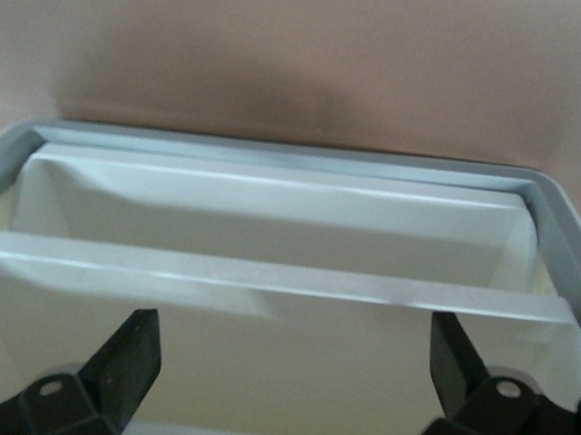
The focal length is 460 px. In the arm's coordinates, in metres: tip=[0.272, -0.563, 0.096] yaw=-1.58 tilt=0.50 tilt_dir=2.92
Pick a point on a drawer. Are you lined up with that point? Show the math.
Drawer: pixel (275, 231)
Spot straight below the gripper: (301, 306)
Gap right in the picture ≈ -0.025 m
Gap up in the picture ≈ -0.021 m, after correcting for the viewing angle (in raw pixels, the point is above the landing spot)
Picture right, in the arm's axes = (cos(yaw), sin(yaw)) = (cos(-1.58), sin(-1.58)) = (-0.009, -1.000)
Picture up, in the arm's axes = (-sin(yaw), cos(yaw)) = (1.000, -0.009)
Move = gap right × picture right + gap up × picture up = -0.025 × (-0.009, -1.000) + (-0.021) × (1.000, -0.009) = (-0.021, 0.025) m
Target = tip + move = (0.272, -0.563) + (-0.021, 0.025) = (0.251, -0.538) m
Length of the move = √((-0.021)² + 0.025²) = 0.033 m
Lined up (within 0.02 m)? 0.033 ≥ 0.02, so no
